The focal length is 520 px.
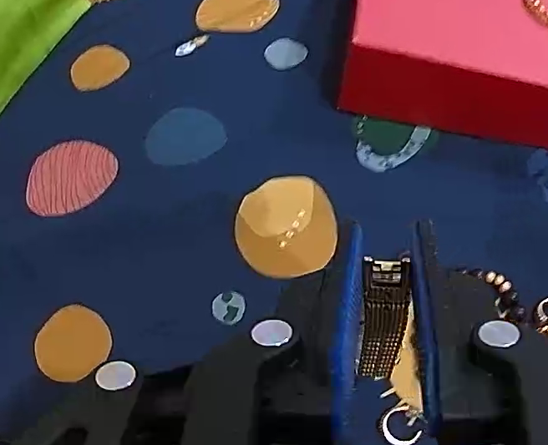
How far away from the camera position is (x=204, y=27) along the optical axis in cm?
29.6

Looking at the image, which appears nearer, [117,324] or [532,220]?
[117,324]

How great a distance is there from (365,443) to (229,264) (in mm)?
94

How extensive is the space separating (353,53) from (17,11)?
187mm

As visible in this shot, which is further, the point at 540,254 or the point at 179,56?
the point at 179,56

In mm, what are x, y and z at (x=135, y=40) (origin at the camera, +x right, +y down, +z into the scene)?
(-86, -104, 288)

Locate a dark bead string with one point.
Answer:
[498, 285]

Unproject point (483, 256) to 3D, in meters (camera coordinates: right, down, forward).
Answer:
(0.097, 0.019, 0.230)

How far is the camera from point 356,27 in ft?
0.753

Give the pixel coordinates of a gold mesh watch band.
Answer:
(383,319)

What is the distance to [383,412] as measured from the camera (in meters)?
0.197

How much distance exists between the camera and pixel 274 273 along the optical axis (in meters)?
0.224

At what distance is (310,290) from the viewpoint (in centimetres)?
9.4

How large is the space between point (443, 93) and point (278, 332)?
0.197 meters

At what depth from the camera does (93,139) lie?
0.823ft

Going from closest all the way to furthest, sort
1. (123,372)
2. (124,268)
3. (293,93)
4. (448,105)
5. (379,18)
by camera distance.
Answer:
(123,372) < (124,268) < (448,105) < (293,93) < (379,18)

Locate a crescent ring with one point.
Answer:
(402, 427)

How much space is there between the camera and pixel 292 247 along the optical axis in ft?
0.754

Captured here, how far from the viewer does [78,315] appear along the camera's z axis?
207 mm

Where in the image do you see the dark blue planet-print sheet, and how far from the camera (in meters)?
(151,194), 0.237 meters

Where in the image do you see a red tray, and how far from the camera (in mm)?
(519, 110), 238 mm

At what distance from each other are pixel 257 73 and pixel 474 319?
0.740ft
